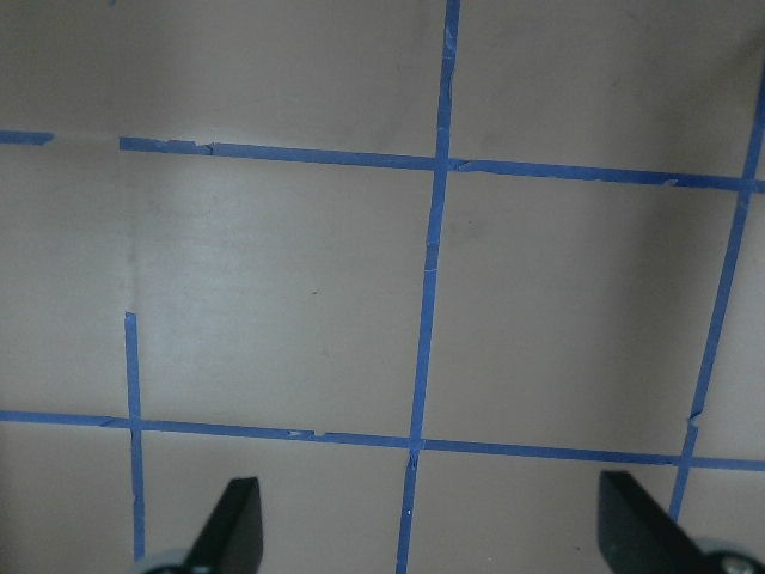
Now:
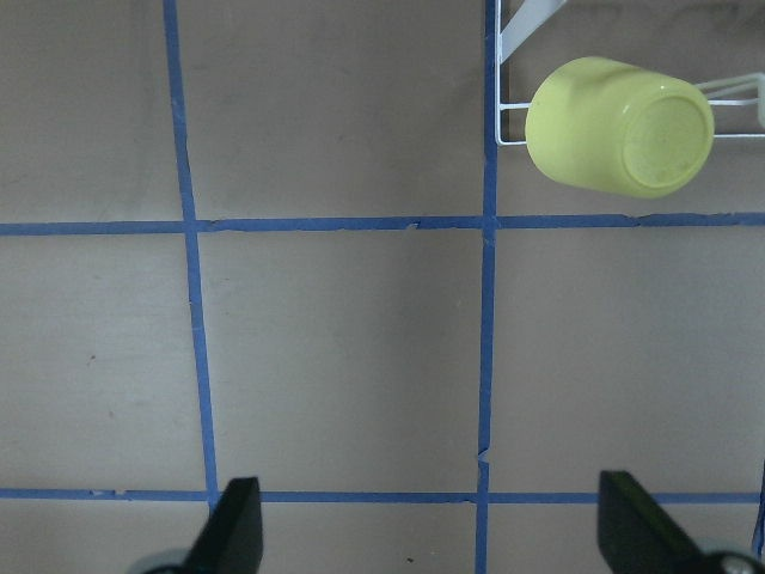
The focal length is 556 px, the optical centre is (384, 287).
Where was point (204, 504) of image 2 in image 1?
[406, 451]
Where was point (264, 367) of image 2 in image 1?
[492, 316]
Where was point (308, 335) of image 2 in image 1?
[543, 286]
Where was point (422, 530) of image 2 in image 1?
hidden
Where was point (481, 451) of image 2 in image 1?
[693, 415]
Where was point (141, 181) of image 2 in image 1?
[397, 111]
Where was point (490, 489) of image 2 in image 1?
[695, 453]
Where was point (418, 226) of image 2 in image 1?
[676, 183]
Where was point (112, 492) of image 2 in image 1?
[311, 433]
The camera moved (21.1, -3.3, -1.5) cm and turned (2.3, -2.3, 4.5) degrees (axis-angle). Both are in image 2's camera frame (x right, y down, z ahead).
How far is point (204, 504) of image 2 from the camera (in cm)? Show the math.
In image 1: (406, 451)
Lens distortion: small
Without the rotation = (406, 451) rotated by (-2.3, 2.3, -4.5) degrees = (443, 473)
Disparity in x = 443 - 204 = 239 px
Pixels from centre = 443 - 384 = 59 px
Depth = (focal length · move right - pixels from centre · move ahead) / disparity = (556 · 21.1 - 59 · (-1.5)) / 239 = (11731.6 - (-88.5)) / 239 = 11820.1 / 239 = 49.5 cm
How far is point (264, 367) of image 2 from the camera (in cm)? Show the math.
In image 1: (492, 316)
Lens distortion: small
Without the rotation = (492, 316) rotated by (-2.3, 2.3, -4.5) degrees = (519, 329)
Disparity in x = 519 - 264 = 255 px
Pixels from centre = 519 - 384 = 135 px
Depth = (focal length · move right - pixels from centre · move ahead) / disparity = (556 · 21.1 - 135 · (-1.5)) / 255 = (11731.6 - (-202.5)) / 255 = 11934.1 / 255 = 46.8 cm
